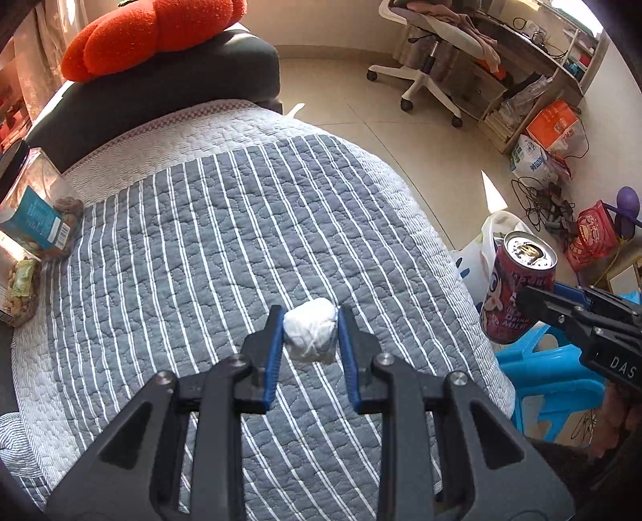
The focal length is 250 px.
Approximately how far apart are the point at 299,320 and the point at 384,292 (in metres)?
0.165

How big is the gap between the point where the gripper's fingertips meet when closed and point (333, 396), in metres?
0.120

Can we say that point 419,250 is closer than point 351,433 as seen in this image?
No

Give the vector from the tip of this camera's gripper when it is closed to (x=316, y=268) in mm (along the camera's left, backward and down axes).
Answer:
(-7, -123, -18)

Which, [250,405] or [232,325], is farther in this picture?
[232,325]

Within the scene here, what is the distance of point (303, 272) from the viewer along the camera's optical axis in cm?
24.9

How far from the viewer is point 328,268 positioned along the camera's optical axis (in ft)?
0.835

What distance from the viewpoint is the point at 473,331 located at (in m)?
0.237

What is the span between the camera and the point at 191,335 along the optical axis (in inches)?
8.13

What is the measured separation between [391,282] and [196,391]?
0.757 ft

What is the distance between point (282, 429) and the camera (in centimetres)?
17.7

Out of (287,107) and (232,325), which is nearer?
(232,325)

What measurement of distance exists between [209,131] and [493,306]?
0.405 meters

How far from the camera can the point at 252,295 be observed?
9.12 inches

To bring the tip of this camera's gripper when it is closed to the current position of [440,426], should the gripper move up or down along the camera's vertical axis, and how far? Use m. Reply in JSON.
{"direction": "down", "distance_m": 0.019}

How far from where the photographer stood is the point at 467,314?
0.806 feet

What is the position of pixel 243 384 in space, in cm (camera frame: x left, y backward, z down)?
(2.0, -6.7, 4.1)

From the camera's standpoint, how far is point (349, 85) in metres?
1.006

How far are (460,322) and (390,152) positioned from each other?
2.309ft

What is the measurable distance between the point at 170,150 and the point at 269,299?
25.5 cm

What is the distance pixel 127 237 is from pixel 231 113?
0.844ft

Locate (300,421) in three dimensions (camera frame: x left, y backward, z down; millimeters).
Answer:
(9, -183, 152)

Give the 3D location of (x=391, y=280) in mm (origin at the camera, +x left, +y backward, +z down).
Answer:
(-88, -258, 31)

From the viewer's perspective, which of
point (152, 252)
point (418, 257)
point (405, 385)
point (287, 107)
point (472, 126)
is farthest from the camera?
point (472, 126)

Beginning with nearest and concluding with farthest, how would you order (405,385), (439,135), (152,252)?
(405,385)
(152,252)
(439,135)

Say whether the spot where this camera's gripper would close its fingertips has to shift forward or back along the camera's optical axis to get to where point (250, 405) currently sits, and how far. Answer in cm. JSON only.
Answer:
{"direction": "back", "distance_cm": 7.0}

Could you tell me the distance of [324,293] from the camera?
0.241m
